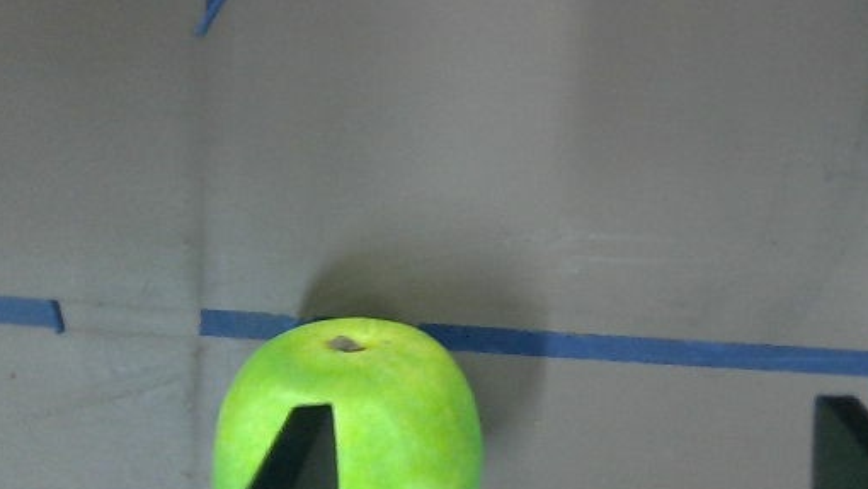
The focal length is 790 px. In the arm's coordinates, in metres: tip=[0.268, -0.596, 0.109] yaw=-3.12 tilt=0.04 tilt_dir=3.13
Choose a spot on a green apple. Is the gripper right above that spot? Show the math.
Green apple: at (407, 426)
Where the gripper would land: (534, 262)
Gap right in the image ≈ -0.040 m
Gap up in the image ≈ -0.031 m
Image right, in the arm's axes = (cos(yaw), sin(yaw)) = (cos(-3.12), sin(-3.12)) = (-1.000, -0.022)
Image up, in the arm's axes = (-sin(yaw), cos(yaw)) = (0.022, -1.000)
Move = gap right × image right + gap up × image up = -0.040 × (-1.000, -0.022) + (-0.031) × (0.022, -1.000) = (0.039, 0.032) m
Goal = tip + move = (0.268, -0.596) + (0.039, 0.032) = (0.307, -0.564) m
Length of the move = √(0.039² + 0.032²) = 0.050 m
Lined up (within 0.02 m)? 0.050 ≥ 0.02, so no
